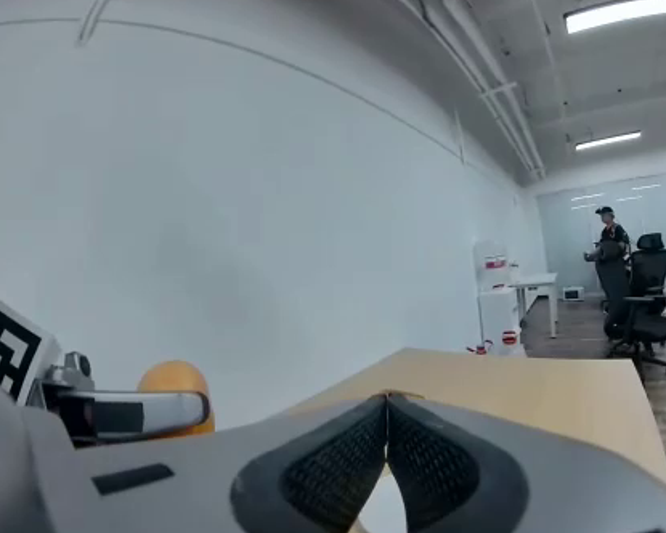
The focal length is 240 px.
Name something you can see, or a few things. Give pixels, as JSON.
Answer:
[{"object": "orange bread roll", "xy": [174, 384]}]

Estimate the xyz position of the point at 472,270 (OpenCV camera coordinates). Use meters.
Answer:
(1.141, 0.030, 1.774)

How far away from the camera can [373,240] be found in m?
1.093

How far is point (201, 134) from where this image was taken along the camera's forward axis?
0.680m

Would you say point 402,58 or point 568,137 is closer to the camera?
point 402,58

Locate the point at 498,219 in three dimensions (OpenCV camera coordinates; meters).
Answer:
(1.919, -0.585, 2.397)

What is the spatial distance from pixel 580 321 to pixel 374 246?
10.876ft

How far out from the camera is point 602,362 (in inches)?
18.01

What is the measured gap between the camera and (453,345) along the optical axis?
1.470 metres

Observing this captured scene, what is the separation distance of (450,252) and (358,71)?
4.194 ft

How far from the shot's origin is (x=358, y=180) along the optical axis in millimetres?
1071

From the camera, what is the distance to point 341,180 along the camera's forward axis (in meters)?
1.004

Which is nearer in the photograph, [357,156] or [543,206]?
[357,156]

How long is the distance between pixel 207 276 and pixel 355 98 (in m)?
1.071

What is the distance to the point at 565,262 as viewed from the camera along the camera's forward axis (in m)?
3.179

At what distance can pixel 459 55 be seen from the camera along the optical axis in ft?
4.134

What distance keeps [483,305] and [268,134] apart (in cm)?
193.1

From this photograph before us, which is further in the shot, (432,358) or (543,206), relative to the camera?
(543,206)
